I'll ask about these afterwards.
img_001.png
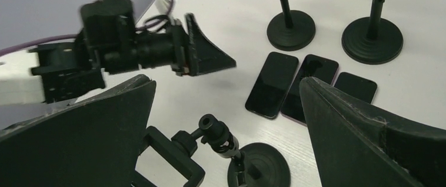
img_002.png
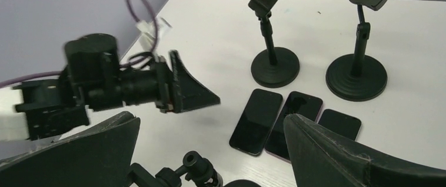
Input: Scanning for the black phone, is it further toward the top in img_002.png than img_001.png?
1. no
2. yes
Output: 1
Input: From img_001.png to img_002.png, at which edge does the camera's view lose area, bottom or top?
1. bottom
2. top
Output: 1
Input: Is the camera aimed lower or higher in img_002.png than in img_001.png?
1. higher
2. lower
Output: 1
